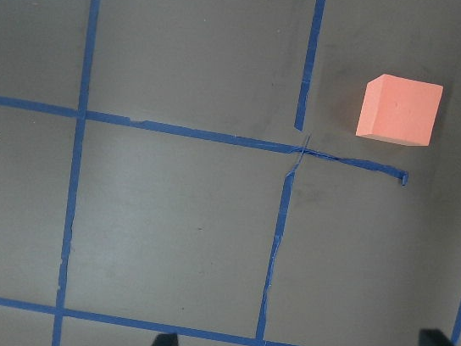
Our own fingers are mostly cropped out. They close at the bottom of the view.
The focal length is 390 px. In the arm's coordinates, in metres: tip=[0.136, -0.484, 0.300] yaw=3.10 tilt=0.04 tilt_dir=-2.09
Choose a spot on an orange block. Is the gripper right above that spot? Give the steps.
Orange block: pixel (399, 108)
Spot straight below the gripper: (275, 229)
Offset right in the image ≈ 0.124 m
Offset up in the image ≈ 0.128 m
Image right, in the arm's axes = (cos(yaw), sin(yaw)) = (cos(3.10), sin(3.10)) = (-0.999, 0.042)
Image up, in the arm's axes = (-sin(yaw), cos(yaw)) = (-0.042, -0.999)
Move = offset right × image right + offset up × image up = 0.124 × (-0.999, 0.042) + 0.128 × (-0.042, -0.999) = (-0.129, -0.123) m
Target = tip + move = (0.136, -0.484) + (-0.129, -0.123) = (0.007, -0.607) m
Length of the move = √((-0.129)² + (-0.123)²) = 0.178 m
Lined up (within 0.02 m)? 0.178 ≥ 0.02, so no
